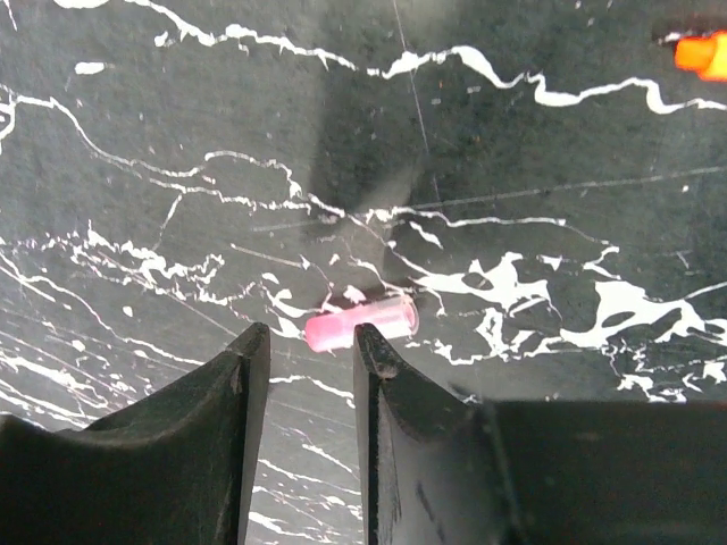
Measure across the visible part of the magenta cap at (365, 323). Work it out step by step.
Actual size ≈ 4.1 cm
Opposite edges: (304, 335), (417, 313)
Size in pixels = √((417 - 304)² + (335 - 313)²) = 115 px
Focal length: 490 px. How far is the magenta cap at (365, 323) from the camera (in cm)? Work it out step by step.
Distance = focal length · actual size / size in pixels = 490 · 4.1 / 115 = 17.5 cm
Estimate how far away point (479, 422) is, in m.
0.040
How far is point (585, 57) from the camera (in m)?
0.109
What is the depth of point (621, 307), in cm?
14.5
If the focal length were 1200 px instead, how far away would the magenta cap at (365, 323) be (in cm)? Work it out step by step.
Distance = focal length · actual size / size in pixels = 1200 · 4.1 / 115 = 42.8 cm
